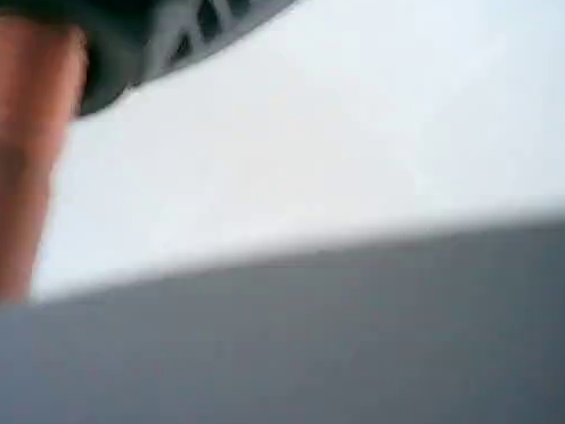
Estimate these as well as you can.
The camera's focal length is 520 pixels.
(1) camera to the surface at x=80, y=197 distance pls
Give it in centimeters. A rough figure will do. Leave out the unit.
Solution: 31
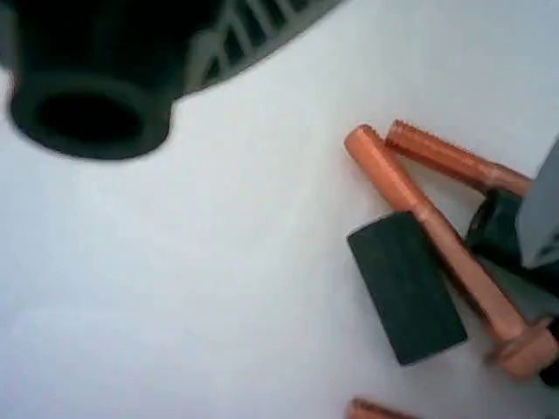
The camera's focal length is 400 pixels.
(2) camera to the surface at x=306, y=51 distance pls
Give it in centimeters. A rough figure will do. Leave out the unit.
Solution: 20
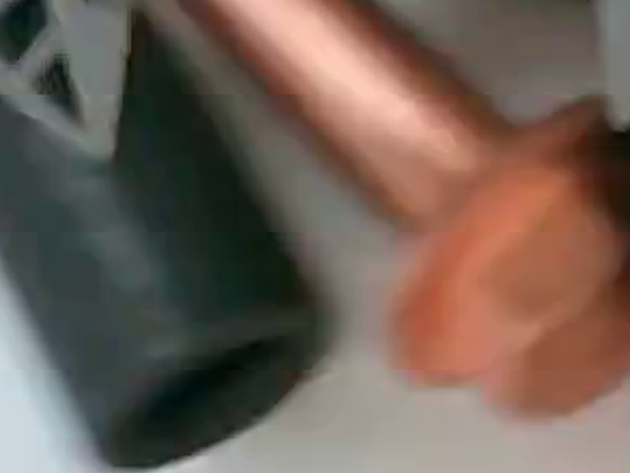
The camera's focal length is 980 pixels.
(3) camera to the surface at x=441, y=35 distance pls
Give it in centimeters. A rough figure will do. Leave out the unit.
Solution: 14
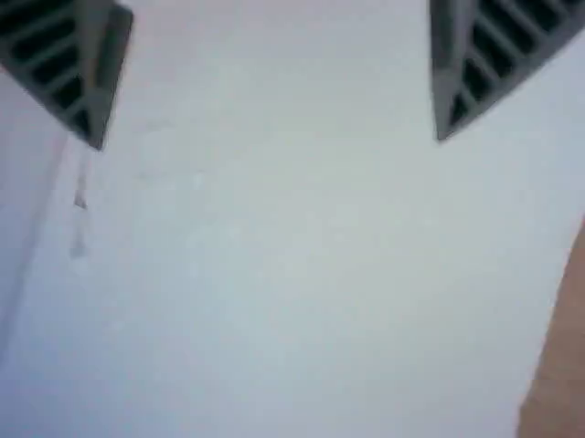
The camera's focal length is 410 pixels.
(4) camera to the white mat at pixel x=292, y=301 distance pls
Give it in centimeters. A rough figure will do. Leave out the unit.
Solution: 25
